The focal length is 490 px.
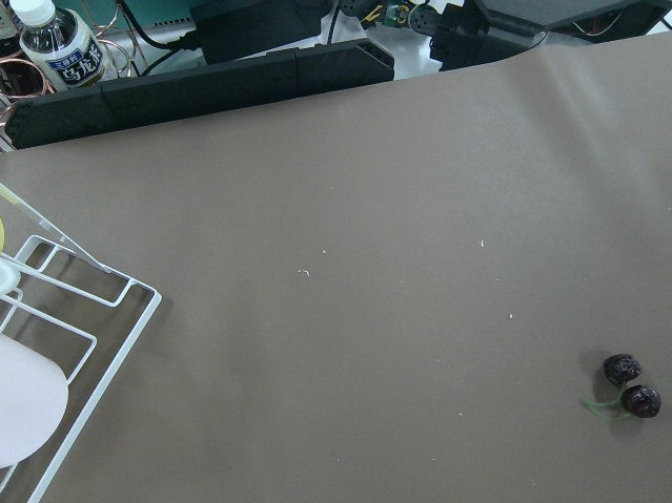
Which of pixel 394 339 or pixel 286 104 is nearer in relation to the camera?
pixel 394 339

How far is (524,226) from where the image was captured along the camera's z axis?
458mm

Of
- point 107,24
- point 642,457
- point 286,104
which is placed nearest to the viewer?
point 642,457

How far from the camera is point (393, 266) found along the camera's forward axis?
0.440m

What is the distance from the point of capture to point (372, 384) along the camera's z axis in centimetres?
39.9

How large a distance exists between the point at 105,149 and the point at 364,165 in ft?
0.836

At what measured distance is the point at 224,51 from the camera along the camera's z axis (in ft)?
2.082

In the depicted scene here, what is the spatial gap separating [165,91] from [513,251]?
1.180 ft

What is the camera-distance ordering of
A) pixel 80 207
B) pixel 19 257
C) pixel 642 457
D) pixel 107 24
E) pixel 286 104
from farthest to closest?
1. pixel 107 24
2. pixel 286 104
3. pixel 80 207
4. pixel 19 257
5. pixel 642 457

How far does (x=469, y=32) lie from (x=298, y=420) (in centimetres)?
46.8

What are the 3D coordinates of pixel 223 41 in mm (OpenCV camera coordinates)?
(-144, -270, 629)

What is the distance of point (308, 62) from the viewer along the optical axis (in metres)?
0.483

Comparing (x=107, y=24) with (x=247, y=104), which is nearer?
(x=247, y=104)

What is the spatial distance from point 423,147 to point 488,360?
21.6 cm

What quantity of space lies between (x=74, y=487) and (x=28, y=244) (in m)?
0.211

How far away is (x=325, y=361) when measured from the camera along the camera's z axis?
0.406 m

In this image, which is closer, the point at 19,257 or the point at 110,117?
the point at 19,257

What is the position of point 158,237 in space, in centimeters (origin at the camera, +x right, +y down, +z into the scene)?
(-16.2, -1.2, 44.6)

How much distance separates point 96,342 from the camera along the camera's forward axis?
40.8 centimetres

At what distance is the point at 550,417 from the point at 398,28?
0.518m

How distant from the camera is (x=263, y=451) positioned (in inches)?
14.89

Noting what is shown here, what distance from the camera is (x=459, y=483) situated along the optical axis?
0.372 m

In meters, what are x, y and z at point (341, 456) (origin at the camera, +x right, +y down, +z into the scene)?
(0.004, 0.159, 0.378)
